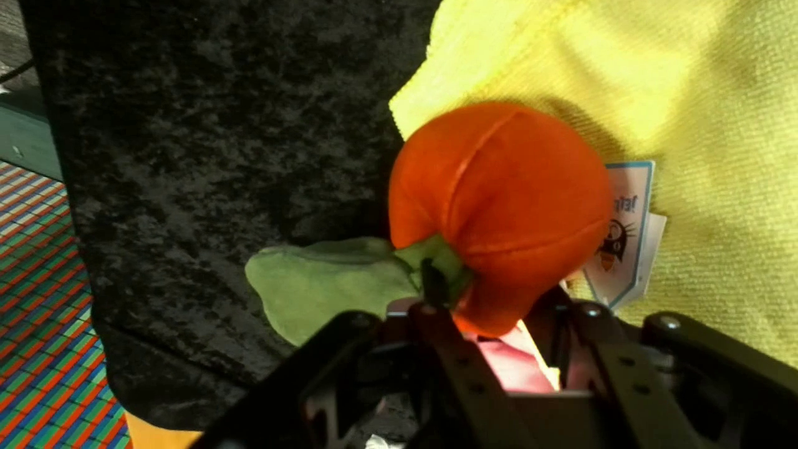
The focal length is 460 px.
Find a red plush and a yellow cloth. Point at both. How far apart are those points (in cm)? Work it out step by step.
Red plush: at (500, 181), depth ≈ 13.6 cm
Yellow cloth: at (666, 75), depth ≈ 13.8 cm
Offset across the image ≈ 6.0 cm
Depth offset = 13.8 - 13.6 = 0.2 cm
Total distance = sqrt(offset across the image^2 + depth offset^2) = sqrt(6.0^2 + 0.2^2) = 6.0 cm
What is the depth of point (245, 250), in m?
0.265
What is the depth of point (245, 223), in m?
0.254
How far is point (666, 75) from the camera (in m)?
0.137
